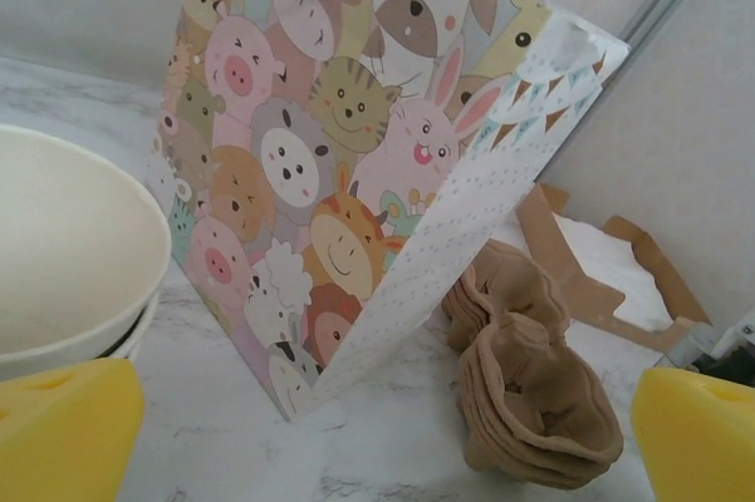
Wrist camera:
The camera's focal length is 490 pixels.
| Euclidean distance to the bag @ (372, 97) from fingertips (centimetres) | 15.9 |
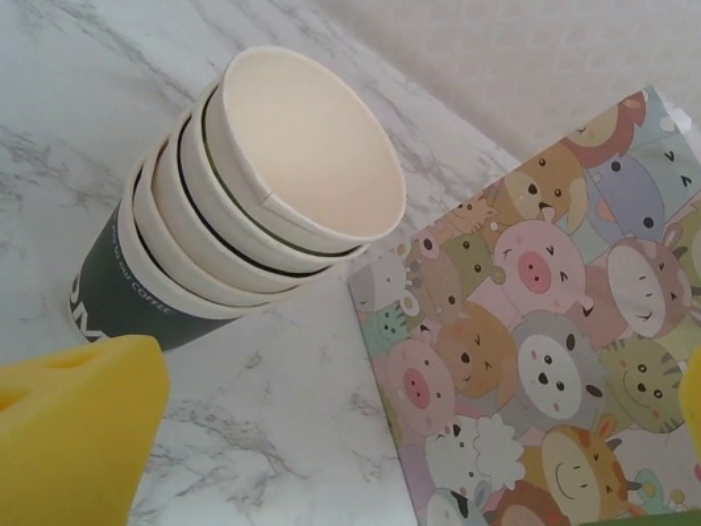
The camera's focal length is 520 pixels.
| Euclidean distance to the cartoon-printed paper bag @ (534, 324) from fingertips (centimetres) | 24.0 |
